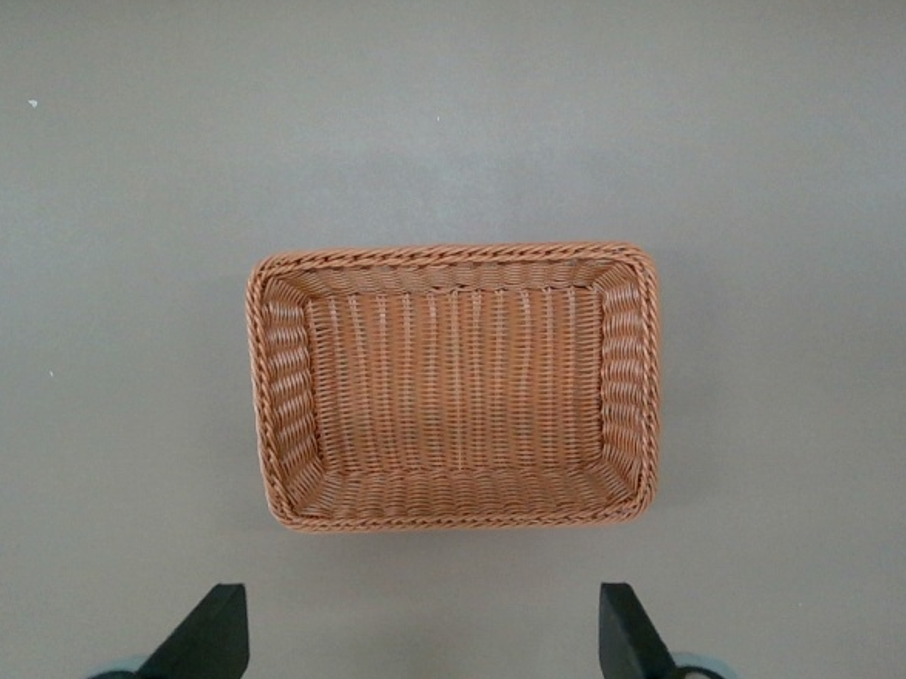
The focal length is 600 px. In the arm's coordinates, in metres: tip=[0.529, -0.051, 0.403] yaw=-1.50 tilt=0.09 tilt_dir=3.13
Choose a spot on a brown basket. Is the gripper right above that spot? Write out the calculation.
Brown basket: pixel (446, 387)
Going straight down, the gripper lands at: (454, 359)
Gap right in the image ≈ -0.009 m
Gap up in the image ≈ -0.025 m
Image right, in the arm's axes = (cos(yaw), sin(yaw)) = (cos(-1.50), sin(-1.50)) = (0.071, -0.997)
Image up, in the arm's axes = (-sin(yaw), cos(yaw)) = (0.997, 0.071)
Move = gap right · image right + gap up · image up = -0.009 · (0.071, -0.997) + (-0.025) · (0.997, 0.071) = (-0.026, 0.007) m
Target = tip + move = (0.529, -0.051) + (-0.026, 0.007) = (0.503, -0.044) m
Distance to move = √((-0.026)² + 0.007²) = 0.027 m
Lined up (within 0.02 m)? 0.027 ≥ 0.02, so no
